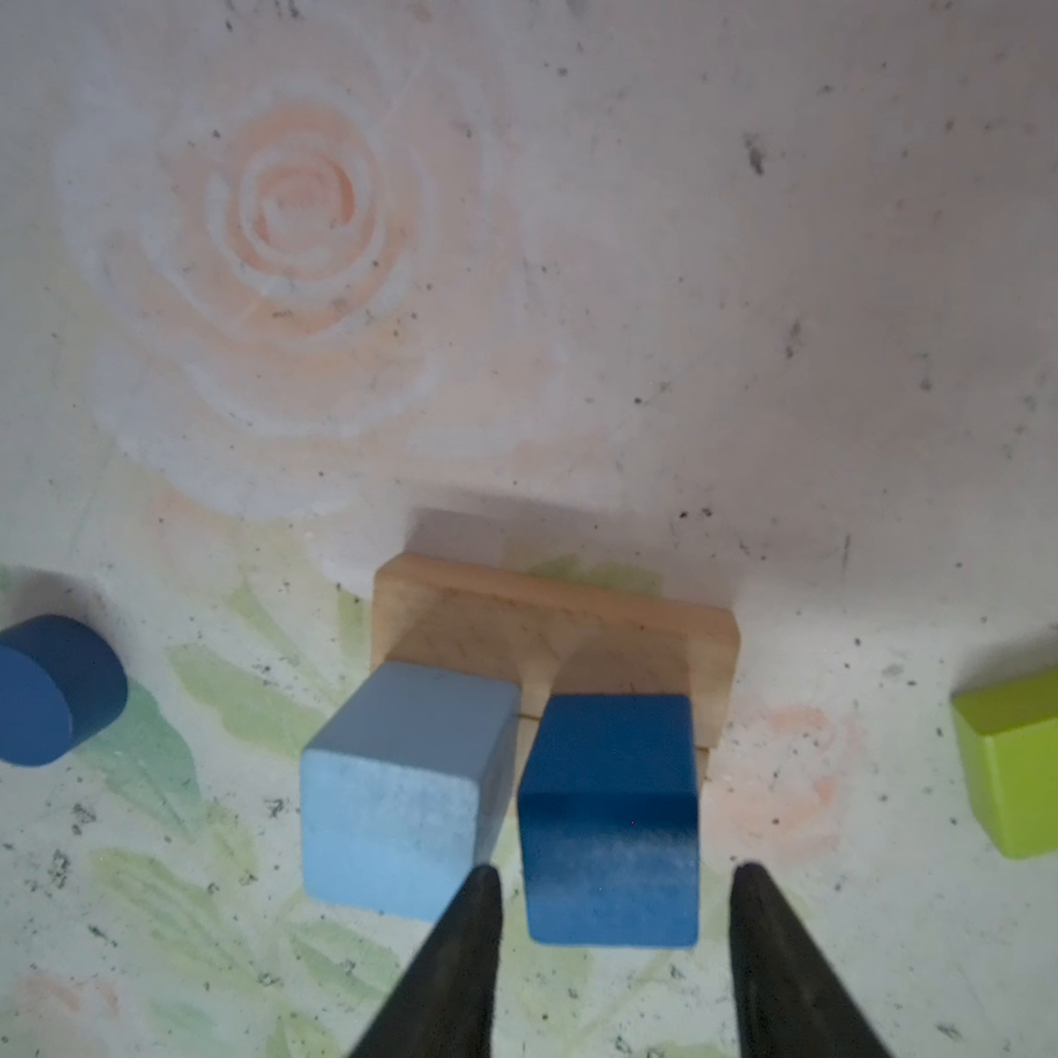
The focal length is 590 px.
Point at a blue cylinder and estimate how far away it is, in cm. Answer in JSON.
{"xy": [35, 685], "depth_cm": 13.1}
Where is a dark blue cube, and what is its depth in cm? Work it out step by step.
Position in the image: (606, 802)
Opposite edges: (518, 820), (697, 820)
Apparent size = 697 - 518 = 179 px
Actual size ≈ 2.9 cm
Distance = focal length * actual size / apparent size = 590 * 2.9 / 179 = 9.6 cm
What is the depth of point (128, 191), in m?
0.12
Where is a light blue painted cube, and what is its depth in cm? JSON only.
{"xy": [412, 758], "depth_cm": 9.7}
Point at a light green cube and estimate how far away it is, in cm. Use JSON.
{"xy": [1046, 733], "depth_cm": 11.8}
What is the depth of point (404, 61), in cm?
10.7
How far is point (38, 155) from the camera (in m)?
0.12
